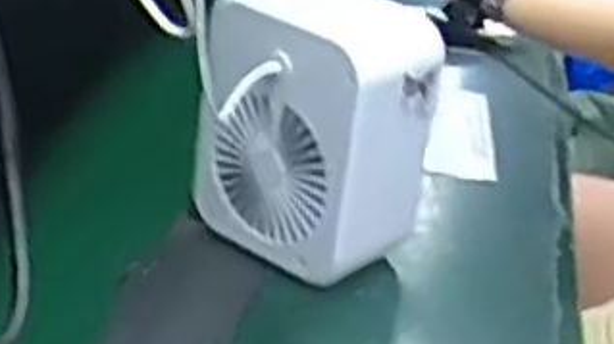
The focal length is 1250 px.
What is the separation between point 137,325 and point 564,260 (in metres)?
0.408

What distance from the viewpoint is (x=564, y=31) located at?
1.244 m

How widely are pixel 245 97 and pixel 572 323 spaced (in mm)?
330

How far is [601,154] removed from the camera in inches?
96.46

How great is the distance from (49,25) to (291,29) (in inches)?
9.33

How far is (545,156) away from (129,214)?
0.429 m

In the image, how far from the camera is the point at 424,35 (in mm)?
994

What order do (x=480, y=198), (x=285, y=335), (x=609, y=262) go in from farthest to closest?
(x=609, y=262) → (x=480, y=198) → (x=285, y=335)

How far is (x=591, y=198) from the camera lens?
5.092ft

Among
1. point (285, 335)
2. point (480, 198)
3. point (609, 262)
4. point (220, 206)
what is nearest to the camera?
point (285, 335)

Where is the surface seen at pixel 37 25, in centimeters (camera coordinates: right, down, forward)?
(-23.1, -12.5, 107.0)

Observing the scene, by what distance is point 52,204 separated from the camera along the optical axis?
110.7 centimetres

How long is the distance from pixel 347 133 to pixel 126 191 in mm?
243

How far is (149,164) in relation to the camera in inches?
42.57

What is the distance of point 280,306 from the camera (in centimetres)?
97.6

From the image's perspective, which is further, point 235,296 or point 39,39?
point 39,39

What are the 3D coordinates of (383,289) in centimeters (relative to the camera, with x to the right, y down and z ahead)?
(6.2, 9.5, 102.1)

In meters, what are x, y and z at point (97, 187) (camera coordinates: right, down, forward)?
(-0.183, 0.013, 1.097)

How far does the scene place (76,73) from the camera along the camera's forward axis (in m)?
1.082

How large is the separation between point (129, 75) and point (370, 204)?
24.3 cm

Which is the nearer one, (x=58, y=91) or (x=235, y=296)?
(x=235, y=296)

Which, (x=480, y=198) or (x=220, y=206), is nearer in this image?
(x=220, y=206)

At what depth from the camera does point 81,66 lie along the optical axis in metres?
1.079
